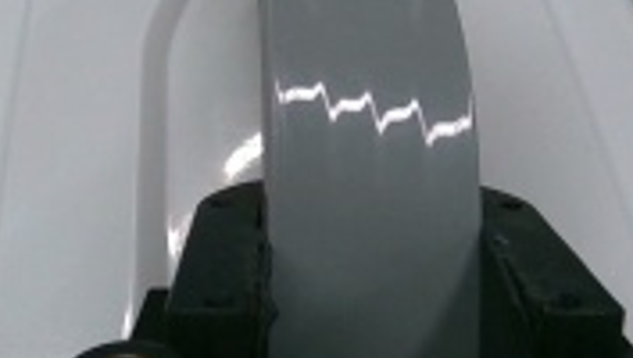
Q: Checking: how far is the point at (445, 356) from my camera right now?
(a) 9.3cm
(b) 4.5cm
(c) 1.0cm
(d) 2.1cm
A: a
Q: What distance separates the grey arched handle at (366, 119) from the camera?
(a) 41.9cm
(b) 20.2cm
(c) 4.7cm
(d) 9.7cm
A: d
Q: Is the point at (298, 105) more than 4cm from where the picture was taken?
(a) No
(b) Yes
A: b
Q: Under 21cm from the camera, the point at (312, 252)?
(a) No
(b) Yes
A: b
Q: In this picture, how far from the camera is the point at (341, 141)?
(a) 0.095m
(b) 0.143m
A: a
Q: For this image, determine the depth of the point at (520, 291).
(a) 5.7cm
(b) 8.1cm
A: b
